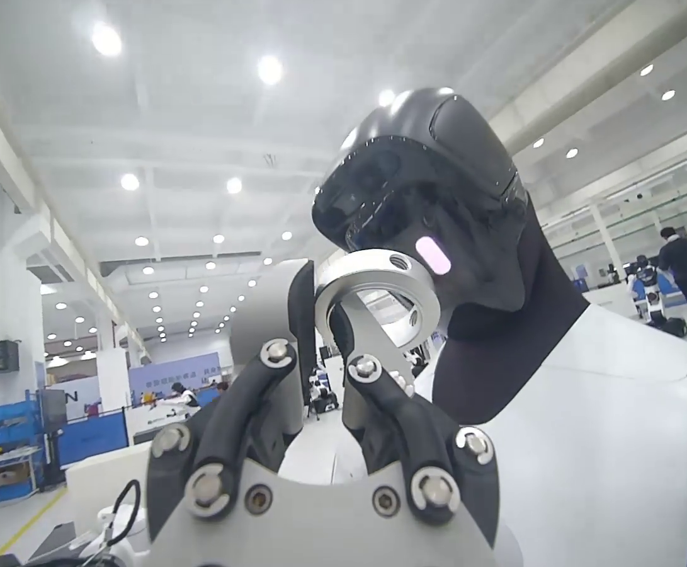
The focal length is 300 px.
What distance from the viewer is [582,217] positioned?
5008mm

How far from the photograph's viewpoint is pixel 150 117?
351.8 cm

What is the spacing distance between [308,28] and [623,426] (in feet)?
13.040

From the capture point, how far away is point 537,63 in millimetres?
3663

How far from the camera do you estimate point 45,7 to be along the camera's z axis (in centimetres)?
226.7

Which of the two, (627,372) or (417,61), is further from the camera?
(417,61)

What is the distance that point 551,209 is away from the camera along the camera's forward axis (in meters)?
5.382

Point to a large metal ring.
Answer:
(358, 269)

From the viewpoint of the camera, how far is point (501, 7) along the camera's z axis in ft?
9.987

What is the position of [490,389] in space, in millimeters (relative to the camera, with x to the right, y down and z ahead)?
(122, 87, 253)

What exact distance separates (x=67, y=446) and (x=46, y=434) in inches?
23.41

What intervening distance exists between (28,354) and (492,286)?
665.4 cm

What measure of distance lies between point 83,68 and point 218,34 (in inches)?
59.09

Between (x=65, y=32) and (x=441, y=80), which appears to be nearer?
(x=65, y=32)

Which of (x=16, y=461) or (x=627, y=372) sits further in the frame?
(x=16, y=461)

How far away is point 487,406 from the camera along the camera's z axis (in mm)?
243

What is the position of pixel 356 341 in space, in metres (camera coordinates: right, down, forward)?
(0.004, 0.020, 0.103)

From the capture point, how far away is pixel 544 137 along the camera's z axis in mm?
4382
